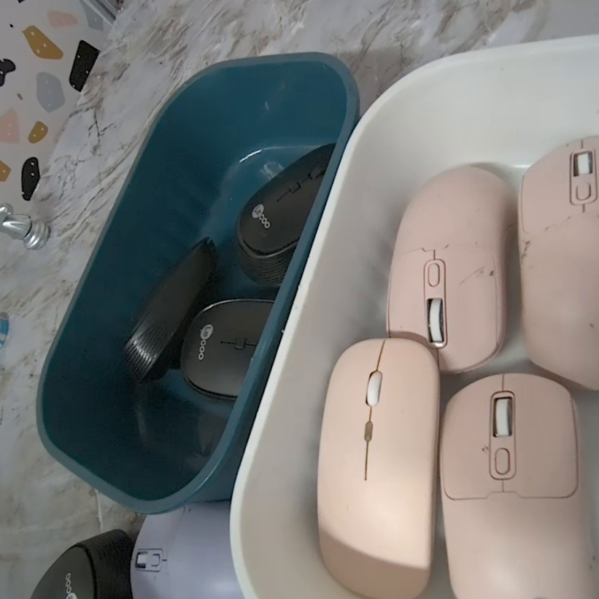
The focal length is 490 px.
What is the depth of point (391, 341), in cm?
23.1
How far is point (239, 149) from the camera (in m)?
0.36
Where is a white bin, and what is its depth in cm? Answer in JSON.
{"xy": [486, 109], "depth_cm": 23.9}
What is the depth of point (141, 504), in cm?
22.7
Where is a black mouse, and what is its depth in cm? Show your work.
Position in the image: (271, 221)
Edges: (249, 277), (297, 160)
Size in the image = sqrt((297 - 249)**2 + (277 - 160)**2) = 126 px
Physical size ~ 7.5 cm
Depth = focal length * physical size / size in the image = 490 * 7.5 / 126 = 29.2 cm
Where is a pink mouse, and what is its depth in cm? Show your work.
Position in the image: (519, 543)
Edges: (445, 535), (588, 510)
Size in the image = sqrt((588 - 445)**2 + (535 - 510)**2) = 145 px
Physical size ~ 5.4 cm
Depth = focal length * physical size / size in the image = 490 * 5.4 / 145 = 18.2 cm
